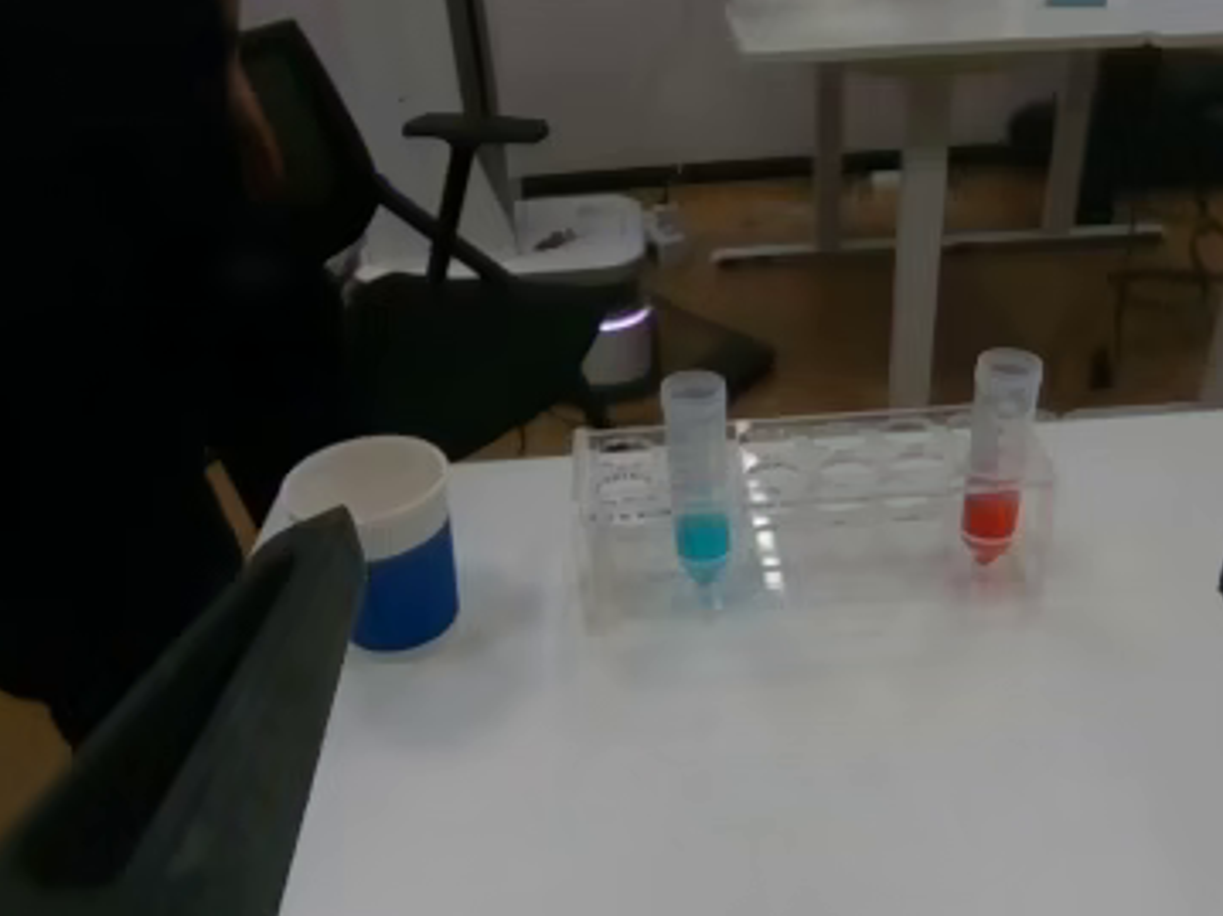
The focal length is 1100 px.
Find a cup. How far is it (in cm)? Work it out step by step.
Location: (373, 475)
Edge pixels: (355, 441), (371, 648)
Size in pixels = √((371 - 355)² + (648 - 441)²) = 208 px
Actual size ≈ 10.2 cm
Depth = focal length × actual size / size in pixels = 1100 × 10.2 / 208 = 53.9 cm
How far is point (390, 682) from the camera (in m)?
0.537
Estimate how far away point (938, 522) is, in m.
0.615
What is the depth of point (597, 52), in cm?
317.7
